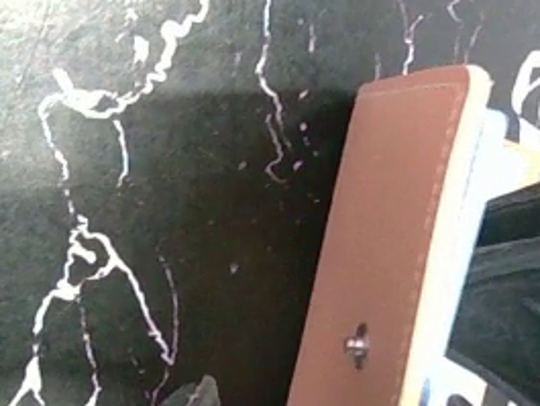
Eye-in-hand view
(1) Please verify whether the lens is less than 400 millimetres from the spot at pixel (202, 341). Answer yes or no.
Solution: yes
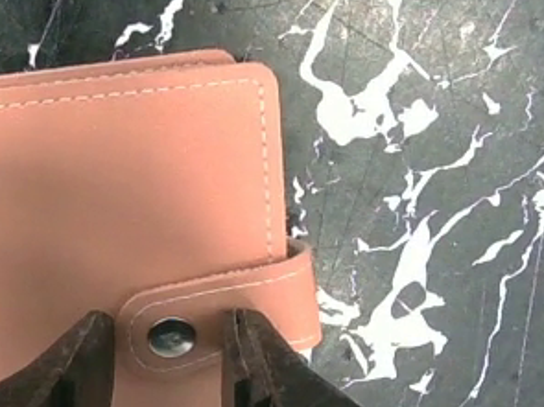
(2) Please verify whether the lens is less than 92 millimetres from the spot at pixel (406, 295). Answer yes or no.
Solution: no
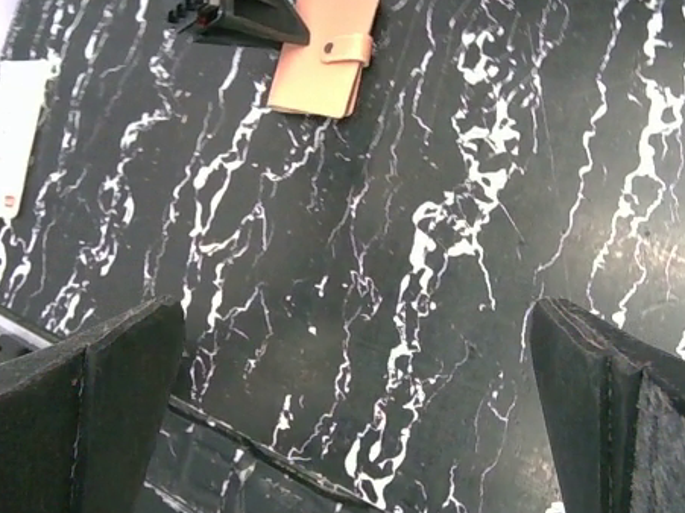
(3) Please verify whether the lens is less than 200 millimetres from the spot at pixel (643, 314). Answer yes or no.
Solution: no
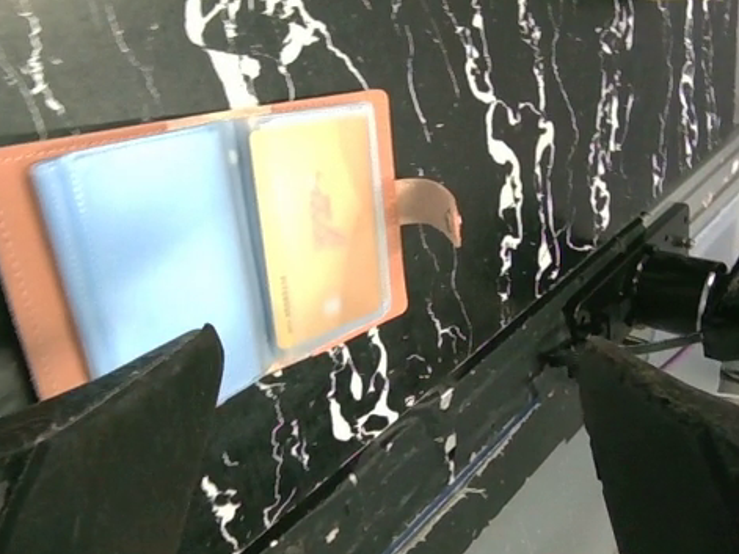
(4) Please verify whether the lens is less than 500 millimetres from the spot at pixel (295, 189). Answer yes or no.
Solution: yes
